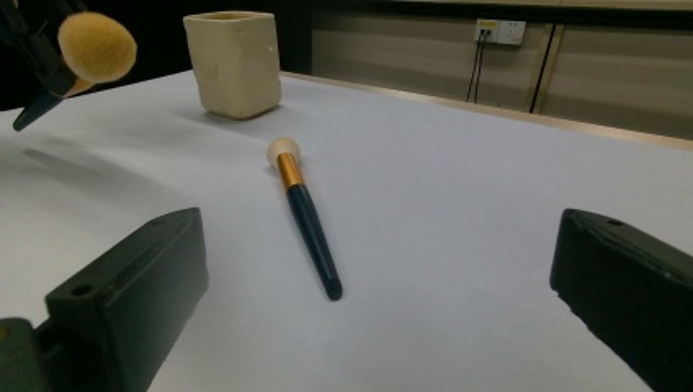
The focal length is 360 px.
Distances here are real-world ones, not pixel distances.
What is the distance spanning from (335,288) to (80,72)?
0.225 meters

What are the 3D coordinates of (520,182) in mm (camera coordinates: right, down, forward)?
(143, -11, 290)

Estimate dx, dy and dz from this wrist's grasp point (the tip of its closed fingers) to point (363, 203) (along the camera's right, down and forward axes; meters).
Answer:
(0.004, -0.001, 0.154)

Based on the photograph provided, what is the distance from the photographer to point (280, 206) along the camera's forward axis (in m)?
0.265

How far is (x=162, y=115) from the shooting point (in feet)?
1.446

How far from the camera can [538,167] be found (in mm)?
311

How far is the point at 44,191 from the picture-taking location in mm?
285

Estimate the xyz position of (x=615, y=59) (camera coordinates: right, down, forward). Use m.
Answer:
(0.912, -0.461, 1.193)

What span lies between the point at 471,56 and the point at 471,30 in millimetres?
96

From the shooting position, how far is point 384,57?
1.597 meters

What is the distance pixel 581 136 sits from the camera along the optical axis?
0.367 metres

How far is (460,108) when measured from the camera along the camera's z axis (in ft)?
1.518

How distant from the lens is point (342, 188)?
0.935 ft

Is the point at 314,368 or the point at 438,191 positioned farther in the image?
the point at 438,191

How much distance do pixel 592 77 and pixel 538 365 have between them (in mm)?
1439

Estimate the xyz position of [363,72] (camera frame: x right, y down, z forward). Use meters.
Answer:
(0.084, -0.583, 1.684)

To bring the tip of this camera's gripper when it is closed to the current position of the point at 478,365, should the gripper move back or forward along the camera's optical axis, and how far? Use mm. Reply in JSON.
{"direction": "forward", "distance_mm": 43}

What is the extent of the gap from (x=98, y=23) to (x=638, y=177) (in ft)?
1.409

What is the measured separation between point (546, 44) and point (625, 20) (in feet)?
1.405

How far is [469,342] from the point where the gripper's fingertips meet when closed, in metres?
0.096

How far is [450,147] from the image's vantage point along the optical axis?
34.8 centimetres

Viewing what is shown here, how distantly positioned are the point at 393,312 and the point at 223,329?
0.279 ft

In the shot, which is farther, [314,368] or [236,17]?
[236,17]

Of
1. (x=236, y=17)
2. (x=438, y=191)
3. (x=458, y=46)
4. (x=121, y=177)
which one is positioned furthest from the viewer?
(x=458, y=46)

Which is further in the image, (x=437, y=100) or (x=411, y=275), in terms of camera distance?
(x=437, y=100)

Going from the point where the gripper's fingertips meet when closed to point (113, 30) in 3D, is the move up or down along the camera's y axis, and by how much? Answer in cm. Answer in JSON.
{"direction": "up", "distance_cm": 12.3}

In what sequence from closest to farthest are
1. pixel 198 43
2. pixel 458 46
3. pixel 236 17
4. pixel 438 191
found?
1. pixel 438 191
2. pixel 198 43
3. pixel 236 17
4. pixel 458 46
